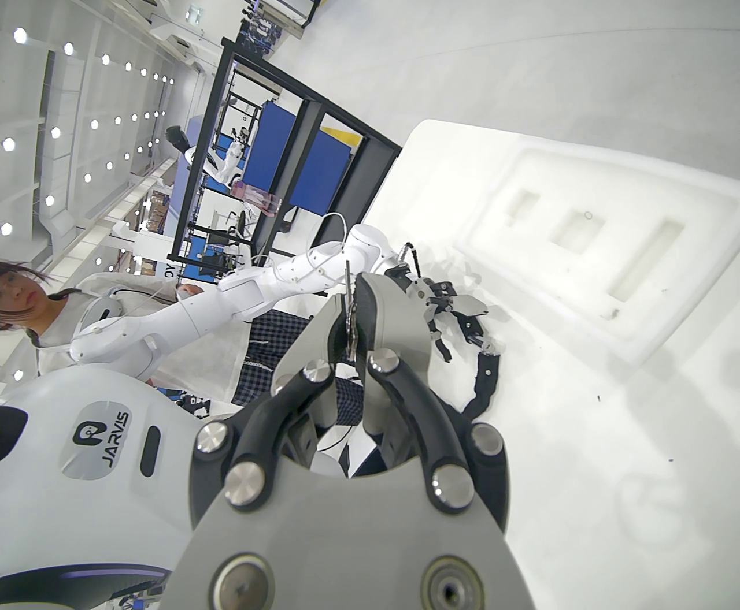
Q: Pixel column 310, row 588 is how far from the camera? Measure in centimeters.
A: 4.4
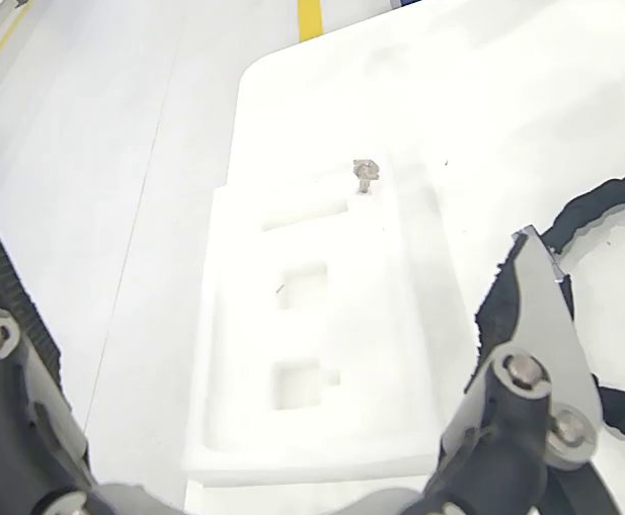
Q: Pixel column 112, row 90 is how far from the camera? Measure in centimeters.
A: 220.4
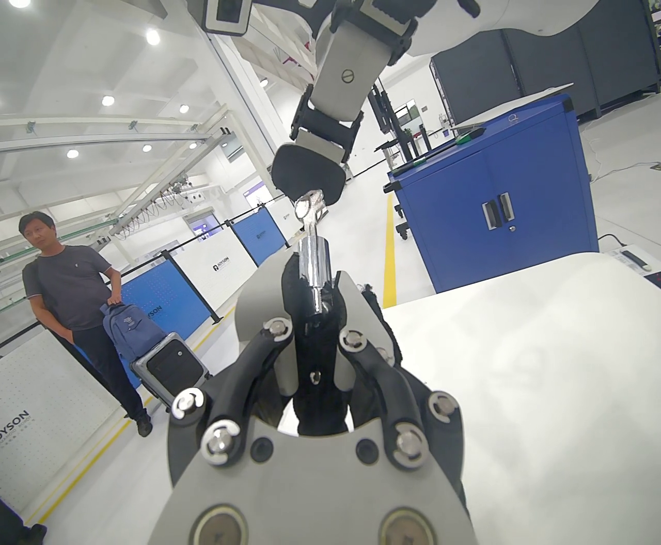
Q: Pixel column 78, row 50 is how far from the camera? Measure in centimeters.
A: 304.8
